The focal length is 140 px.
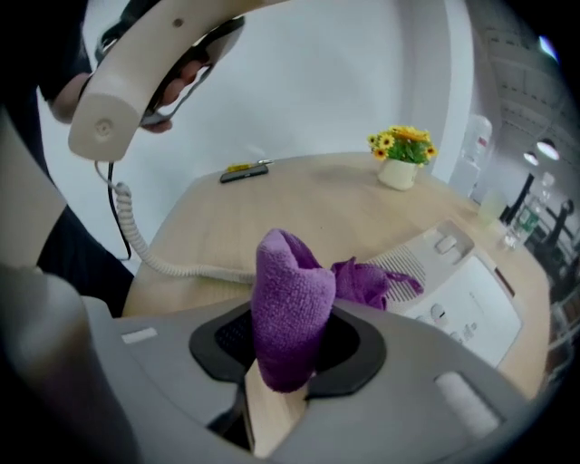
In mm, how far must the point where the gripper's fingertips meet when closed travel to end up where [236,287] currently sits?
78

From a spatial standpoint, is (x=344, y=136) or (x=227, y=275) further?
(x=344, y=136)

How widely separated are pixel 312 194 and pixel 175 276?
312 millimetres

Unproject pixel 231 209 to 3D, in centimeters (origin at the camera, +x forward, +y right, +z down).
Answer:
(29.2, -13.4, -4.2)

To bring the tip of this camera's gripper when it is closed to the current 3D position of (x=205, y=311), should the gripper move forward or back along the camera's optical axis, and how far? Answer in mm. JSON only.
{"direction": "back", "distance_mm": 42}

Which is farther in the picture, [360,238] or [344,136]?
[344,136]

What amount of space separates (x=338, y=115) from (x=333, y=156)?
0.219 m

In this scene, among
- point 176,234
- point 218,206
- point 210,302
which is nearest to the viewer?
point 210,302

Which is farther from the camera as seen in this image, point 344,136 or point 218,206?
point 344,136

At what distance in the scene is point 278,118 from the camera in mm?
491

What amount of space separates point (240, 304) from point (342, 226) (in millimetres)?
197

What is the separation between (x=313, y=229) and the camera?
0.225 meters

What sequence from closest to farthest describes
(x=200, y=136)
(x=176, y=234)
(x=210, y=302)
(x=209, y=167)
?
1. (x=210, y=302)
2. (x=176, y=234)
3. (x=200, y=136)
4. (x=209, y=167)

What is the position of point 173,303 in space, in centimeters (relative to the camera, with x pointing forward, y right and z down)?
(13.4, -15.5, 9.9)

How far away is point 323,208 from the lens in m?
0.268

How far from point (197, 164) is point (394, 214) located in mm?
722

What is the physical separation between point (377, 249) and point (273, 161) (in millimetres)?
549

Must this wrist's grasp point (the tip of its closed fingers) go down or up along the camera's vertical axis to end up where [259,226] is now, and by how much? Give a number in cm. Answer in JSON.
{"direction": "up", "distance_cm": 5.7}

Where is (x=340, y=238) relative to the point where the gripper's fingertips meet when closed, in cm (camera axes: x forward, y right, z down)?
(9.9, 8.3, -3.7)

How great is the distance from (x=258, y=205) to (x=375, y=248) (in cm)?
24.1

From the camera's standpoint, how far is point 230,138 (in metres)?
0.486

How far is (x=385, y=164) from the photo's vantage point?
31.0 centimetres

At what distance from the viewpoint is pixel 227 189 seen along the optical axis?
379 millimetres

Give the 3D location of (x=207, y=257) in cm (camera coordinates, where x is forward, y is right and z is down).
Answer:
(19.5, -13.3, 4.6)

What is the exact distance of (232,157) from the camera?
1.754ft

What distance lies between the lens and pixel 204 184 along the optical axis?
1.474 feet

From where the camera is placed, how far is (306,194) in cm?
31.6
